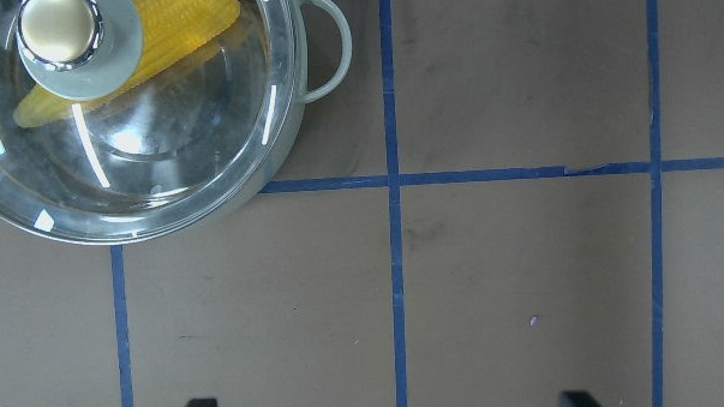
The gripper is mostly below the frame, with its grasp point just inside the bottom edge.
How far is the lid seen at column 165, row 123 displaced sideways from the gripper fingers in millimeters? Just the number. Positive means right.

-147

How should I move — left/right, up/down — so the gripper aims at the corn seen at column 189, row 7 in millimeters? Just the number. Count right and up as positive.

-119, 171

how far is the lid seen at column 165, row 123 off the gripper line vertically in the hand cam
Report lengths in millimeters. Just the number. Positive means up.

92

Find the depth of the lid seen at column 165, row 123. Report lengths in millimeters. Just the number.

419

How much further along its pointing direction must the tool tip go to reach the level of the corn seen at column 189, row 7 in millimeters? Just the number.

242

